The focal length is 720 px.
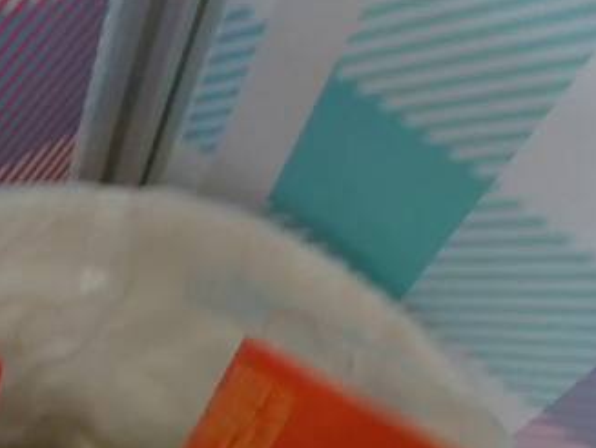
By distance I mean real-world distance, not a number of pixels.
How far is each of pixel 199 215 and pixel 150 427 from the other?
0.14 metres

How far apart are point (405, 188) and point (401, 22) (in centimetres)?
7.5

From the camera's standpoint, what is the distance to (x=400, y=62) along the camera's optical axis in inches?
12.22

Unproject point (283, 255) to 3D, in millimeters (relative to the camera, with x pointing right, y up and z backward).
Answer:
(-6, -13, -296)

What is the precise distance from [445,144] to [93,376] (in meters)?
0.20

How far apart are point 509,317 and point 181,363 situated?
0.16 metres

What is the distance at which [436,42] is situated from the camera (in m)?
0.30

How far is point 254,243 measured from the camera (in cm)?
29.5

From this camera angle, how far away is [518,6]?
276 mm

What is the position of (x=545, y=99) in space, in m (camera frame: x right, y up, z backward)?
(0.097, 0.049, -0.286)

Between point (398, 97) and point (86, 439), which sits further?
point (86, 439)

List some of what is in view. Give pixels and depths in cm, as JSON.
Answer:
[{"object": "bag-lined bin", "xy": [157, 224], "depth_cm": 28.6}]

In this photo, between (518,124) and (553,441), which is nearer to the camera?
(518,124)

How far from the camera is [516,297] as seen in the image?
1.086 ft

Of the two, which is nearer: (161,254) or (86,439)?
(161,254)

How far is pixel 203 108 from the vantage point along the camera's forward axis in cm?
37.6

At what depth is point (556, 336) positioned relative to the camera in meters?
0.33

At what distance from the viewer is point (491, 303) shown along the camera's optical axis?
34.0 centimetres
